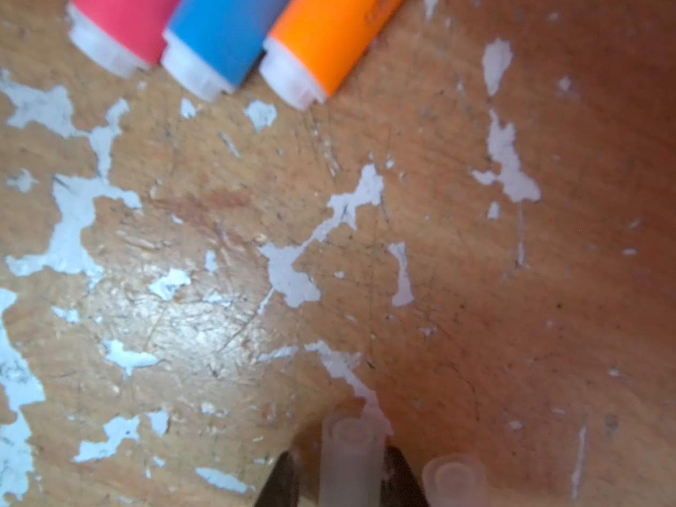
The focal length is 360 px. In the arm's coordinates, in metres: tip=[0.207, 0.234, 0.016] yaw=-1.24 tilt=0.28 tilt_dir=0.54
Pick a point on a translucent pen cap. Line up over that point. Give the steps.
Translucent pen cap: pixel (445, 472)
Spot straight below the gripper: (335, 468)
Gap right in the picture ≈ 0.029 m
Gap up in the picture ≈ 0.001 m
Picture right, in the arm's axes = (cos(yaw), sin(yaw)) = (cos(-1.24), sin(-1.24)) = (0.325, -0.946)
Picture up, in the arm's axes = (-sin(yaw), cos(yaw)) = (0.946, 0.325)
Move = gap right × picture right + gap up × picture up = 0.029 × (0.325, -0.946) + 0.001 × (0.946, 0.325) = (0.010, -0.027) m
Goal = tip + move = (0.207, 0.234) + (0.010, -0.027) = (0.217, 0.207) m
Distance to move = √(0.010² + (-0.027)²) = 0.029 m
Lined up before moving (within 0.02 m)? 0.029 ≥ 0.02, so no
